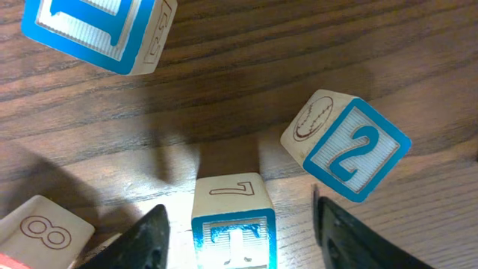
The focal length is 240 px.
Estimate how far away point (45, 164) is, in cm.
10.5
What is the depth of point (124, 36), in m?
0.066
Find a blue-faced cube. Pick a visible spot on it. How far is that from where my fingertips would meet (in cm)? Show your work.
Where the fingertips would meet: pixel (236, 222), depth ≈ 9.5 cm
Blue-faced cube: pixel (233, 215), depth ≈ 8.6 cm
Ahead = object depth - fingertip depth = 8.6 - 9.5 = -0.9 cm
Right of the fingertips ≈ -0.1 cm
Down from the fingertips ≈ -0.6 cm
Distance = √(ahead² + right² + down²) = √((-0.9)² + (-0.1)² + (-0.6)²) = 1.1 cm
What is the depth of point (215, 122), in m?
0.108
